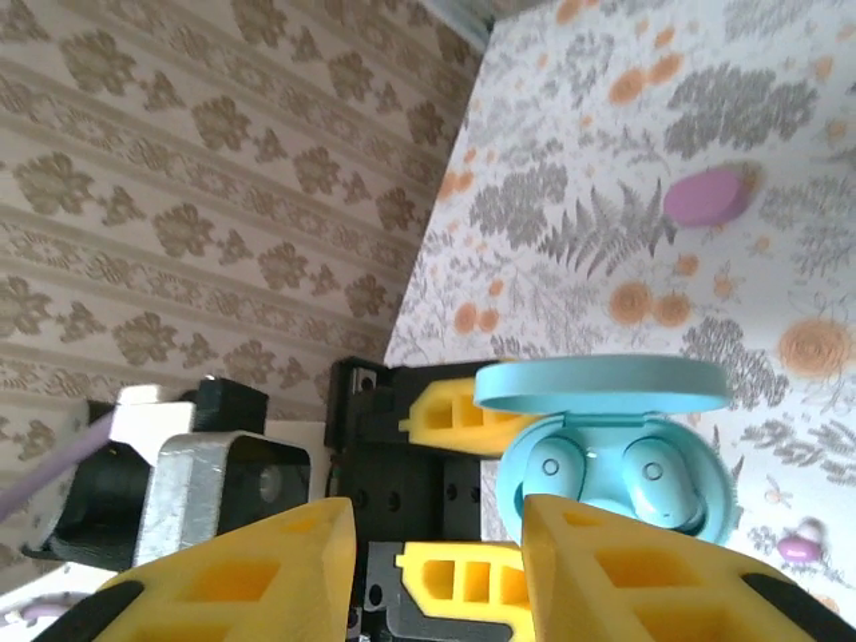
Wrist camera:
| jaw tips to the tiny pink bud forward along the approach axis | 0.164 m |
| TCP to the pink pebble-shaped case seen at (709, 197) along tool axis | 0.343 m |
| TCP lateral offset to the tiny pink bud | 0.235 m to the right |
| the pink pebble-shaped case left/right of gripper | right |
